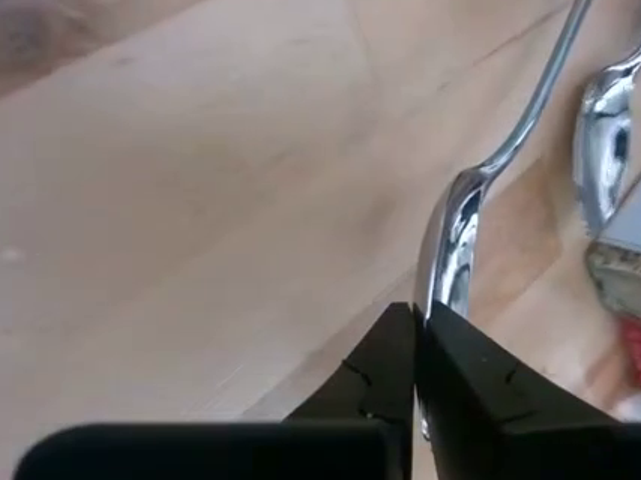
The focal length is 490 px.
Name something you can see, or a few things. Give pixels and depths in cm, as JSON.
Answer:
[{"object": "handle", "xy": [553, 71], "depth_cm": 15.0}]

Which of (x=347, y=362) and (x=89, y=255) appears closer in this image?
(x=347, y=362)

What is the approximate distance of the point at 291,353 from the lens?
0.432 ft

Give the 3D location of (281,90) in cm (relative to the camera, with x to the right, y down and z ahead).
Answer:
(-0.9, -3.4, 11.2)

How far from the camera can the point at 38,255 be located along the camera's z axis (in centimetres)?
9.7

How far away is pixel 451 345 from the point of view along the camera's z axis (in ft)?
0.260

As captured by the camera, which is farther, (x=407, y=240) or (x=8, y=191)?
(x=407, y=240)

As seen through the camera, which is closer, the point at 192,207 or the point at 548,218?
the point at 192,207

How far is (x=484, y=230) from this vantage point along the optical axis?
0.522 ft

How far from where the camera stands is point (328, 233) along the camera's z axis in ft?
0.420

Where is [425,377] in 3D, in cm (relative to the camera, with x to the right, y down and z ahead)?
(2.0, 2.6, 8.9)

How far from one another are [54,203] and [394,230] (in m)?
0.083

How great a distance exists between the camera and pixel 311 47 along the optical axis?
4.46 inches

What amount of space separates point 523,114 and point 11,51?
13.3 cm

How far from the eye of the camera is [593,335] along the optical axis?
218mm

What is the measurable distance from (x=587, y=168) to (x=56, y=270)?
6.48 inches

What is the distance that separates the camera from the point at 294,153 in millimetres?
118
